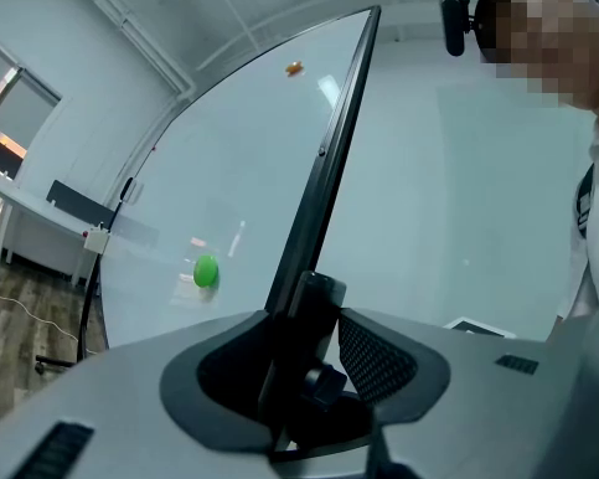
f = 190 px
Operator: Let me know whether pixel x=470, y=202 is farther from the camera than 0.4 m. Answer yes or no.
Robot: Yes
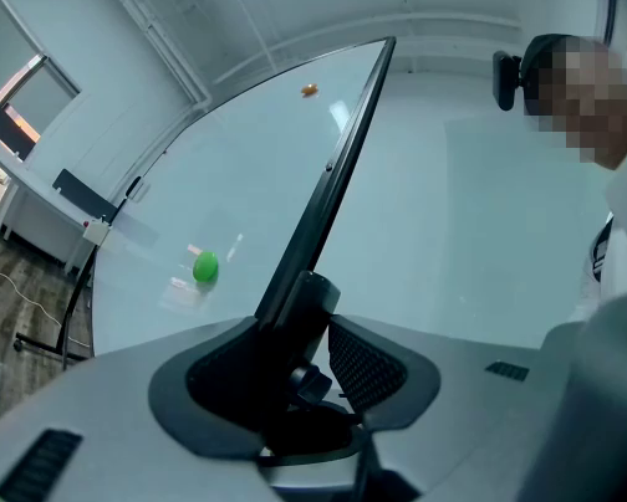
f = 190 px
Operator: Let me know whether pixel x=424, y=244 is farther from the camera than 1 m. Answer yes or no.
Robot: No
